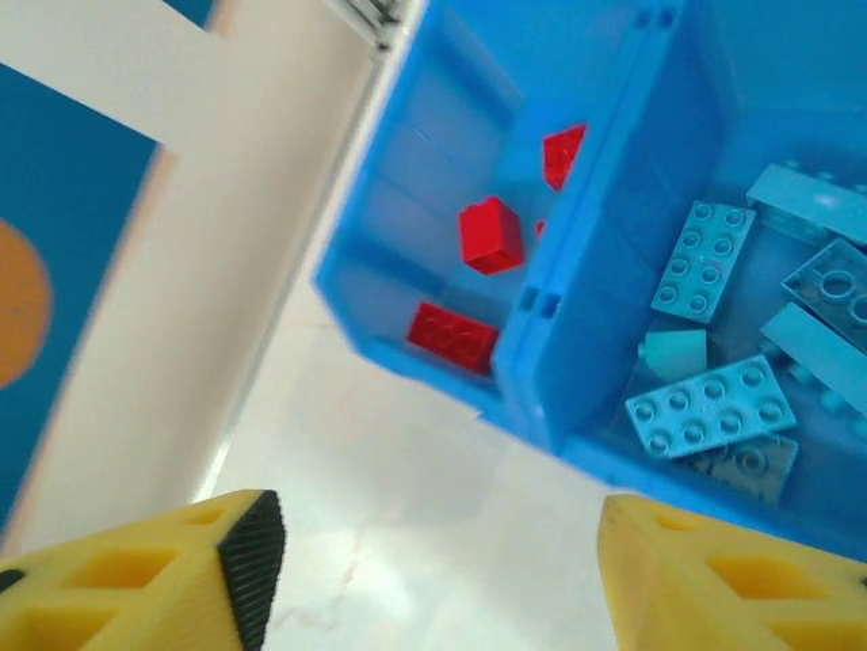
Operator: Tap the long red plastic brick near (x=462, y=339) on its side farthest from the light blue lego near (x=808, y=209). Does it scoot right or left as the camera sees it?
Robot: right
Operator: In image coordinates where x increases rightward, what sign, positive or negative, does the horizontal displacement from the long red plastic brick near (x=462, y=339) to the small teal-blue plastic lego brick near (x=714, y=233) have?
Robot: positive
Operator: If this photo were mirrored horizontally, on which side of the light blue lego near (x=808, y=209) would the gripper appear, right or left?
Robot: right
